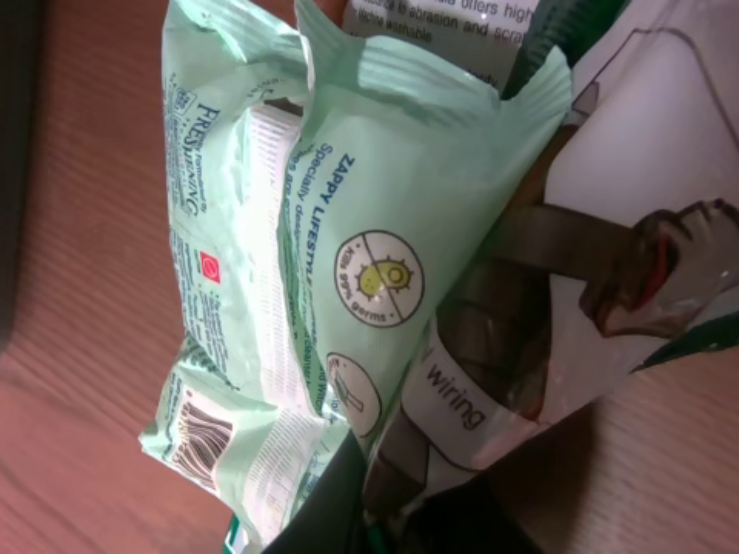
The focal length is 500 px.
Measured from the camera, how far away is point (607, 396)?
0.436 feet

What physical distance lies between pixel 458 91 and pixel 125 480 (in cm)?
21.3

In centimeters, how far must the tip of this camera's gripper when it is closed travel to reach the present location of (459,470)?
3.1

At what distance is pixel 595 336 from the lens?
63 millimetres

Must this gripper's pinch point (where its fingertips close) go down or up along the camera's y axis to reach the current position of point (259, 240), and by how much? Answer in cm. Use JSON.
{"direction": "up", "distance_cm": 4.2}

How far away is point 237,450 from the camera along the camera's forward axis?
136mm

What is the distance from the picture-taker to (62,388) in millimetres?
222

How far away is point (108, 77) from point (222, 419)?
123 mm

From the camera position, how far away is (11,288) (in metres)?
0.215

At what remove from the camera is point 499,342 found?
64mm

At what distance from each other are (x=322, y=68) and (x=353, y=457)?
75mm

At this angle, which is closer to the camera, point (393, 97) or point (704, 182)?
point (704, 182)

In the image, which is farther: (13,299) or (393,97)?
(13,299)

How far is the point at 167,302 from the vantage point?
0.187 meters

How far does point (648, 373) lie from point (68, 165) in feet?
0.678

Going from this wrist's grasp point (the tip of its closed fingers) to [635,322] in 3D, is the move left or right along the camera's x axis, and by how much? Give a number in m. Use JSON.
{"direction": "right", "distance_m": 0.030}

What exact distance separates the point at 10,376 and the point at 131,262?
0.101 meters

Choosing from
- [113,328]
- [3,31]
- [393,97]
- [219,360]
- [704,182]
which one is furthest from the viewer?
[113,328]

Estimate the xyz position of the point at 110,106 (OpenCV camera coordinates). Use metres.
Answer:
(-0.090, -0.059, 0.177)

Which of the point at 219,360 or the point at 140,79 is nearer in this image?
the point at 219,360

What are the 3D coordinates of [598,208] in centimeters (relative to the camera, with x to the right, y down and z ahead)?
(2.9, -0.9, 6.2)

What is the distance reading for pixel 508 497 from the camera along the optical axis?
0.150 m

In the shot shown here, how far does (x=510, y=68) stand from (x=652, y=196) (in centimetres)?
5.7

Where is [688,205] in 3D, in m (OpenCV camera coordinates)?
(0.039, -0.009, 0.059)

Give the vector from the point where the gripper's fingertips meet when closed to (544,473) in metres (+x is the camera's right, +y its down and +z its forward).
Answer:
(0.047, 0.024, 0.049)

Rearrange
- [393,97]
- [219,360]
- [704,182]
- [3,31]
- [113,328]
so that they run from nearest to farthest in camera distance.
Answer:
[704,182] → [393,97] → [219,360] → [3,31] → [113,328]

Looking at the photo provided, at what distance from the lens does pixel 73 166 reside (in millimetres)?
190
